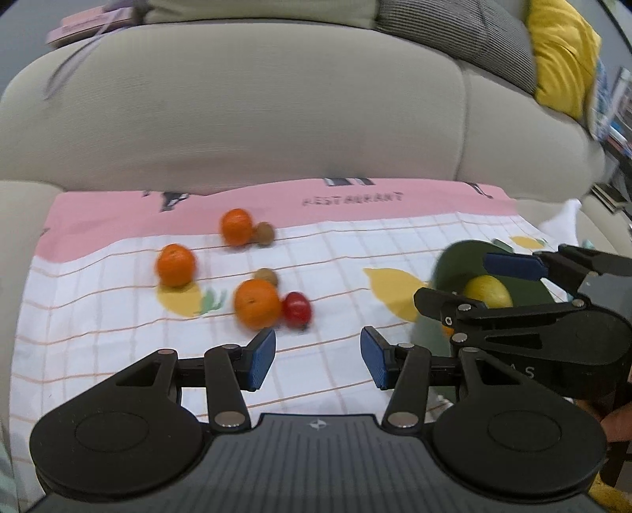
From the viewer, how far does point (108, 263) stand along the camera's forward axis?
0.29 meters

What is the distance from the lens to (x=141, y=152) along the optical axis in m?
0.38

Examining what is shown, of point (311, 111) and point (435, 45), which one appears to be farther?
point (435, 45)

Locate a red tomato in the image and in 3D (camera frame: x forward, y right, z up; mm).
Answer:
[297,310], at (273, -19, -45)

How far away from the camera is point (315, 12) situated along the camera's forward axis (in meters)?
0.37

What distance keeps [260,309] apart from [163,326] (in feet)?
0.34

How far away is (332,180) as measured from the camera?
0.48m

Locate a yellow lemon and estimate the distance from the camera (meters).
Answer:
(488, 292), 0.280 meters

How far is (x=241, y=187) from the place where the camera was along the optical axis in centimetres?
45.3

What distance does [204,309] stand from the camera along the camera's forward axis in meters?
0.28

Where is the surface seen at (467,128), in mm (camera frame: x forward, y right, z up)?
(519, 319, 283)

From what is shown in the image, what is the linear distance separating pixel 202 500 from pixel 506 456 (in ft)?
0.19

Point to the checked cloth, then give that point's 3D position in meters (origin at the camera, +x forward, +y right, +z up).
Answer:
[324, 257], at (0.352, 0.008, 0.006)

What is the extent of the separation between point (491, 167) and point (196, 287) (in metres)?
0.66

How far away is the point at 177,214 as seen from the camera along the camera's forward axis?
35.2 centimetres

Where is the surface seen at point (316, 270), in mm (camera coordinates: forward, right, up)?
(337, -1, -10)

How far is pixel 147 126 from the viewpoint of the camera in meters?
0.36

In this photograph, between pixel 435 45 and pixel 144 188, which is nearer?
pixel 144 188

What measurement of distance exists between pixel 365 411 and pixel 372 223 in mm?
263
